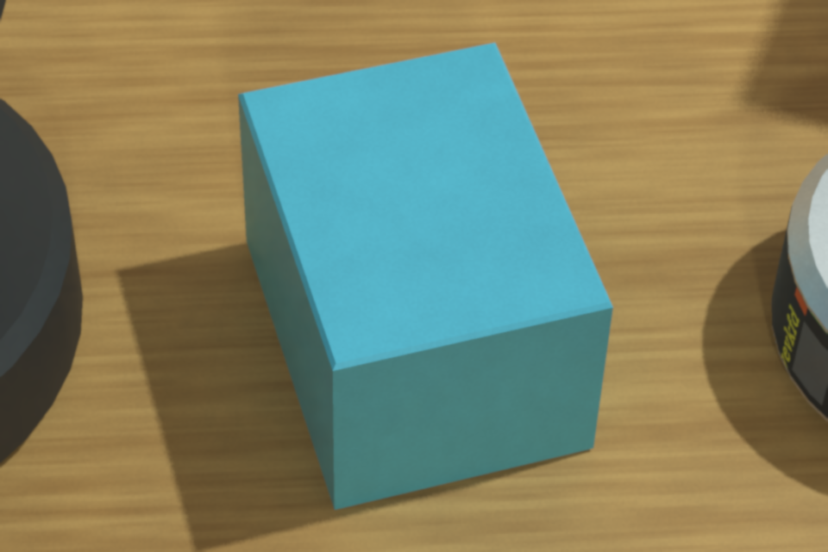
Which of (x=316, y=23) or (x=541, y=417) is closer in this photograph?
(x=541, y=417)

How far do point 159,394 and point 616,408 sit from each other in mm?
104

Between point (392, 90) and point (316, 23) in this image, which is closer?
point (392, 90)

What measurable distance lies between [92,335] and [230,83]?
8.5 centimetres

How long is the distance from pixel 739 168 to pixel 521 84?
60 mm

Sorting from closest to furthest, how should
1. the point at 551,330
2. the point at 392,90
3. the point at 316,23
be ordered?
the point at 551,330 < the point at 392,90 < the point at 316,23

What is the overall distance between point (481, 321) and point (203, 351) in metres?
0.087

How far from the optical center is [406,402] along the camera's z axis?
0.484 meters

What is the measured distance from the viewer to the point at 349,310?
1.564ft

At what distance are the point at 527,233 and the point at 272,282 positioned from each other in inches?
2.62

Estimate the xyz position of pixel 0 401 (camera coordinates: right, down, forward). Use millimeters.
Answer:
(-88, 27, 496)

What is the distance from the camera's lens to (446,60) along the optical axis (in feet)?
1.713

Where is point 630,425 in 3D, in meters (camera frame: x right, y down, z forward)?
(0.049, 0.034, 0.525)

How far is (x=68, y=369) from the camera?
0.525 metres

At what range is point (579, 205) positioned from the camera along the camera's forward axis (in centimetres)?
56.6

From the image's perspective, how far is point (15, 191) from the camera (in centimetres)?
51.9

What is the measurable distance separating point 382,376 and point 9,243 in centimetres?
9.3

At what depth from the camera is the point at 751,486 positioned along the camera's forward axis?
0.515 metres

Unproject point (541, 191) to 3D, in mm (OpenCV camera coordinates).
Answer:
(27, -18, 498)

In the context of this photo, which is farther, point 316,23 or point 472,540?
point 316,23

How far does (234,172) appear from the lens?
0.570m

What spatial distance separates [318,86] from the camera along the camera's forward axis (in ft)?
1.694

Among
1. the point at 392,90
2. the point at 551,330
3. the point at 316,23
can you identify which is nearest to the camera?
the point at 551,330
